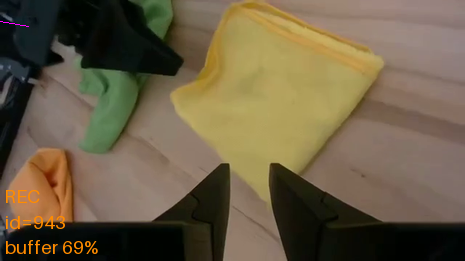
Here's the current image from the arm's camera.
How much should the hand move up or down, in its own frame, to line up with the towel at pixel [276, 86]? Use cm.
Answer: up: 1.7 cm
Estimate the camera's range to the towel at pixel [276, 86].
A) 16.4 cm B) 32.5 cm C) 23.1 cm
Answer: C
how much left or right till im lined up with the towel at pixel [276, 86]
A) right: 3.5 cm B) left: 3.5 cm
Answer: A
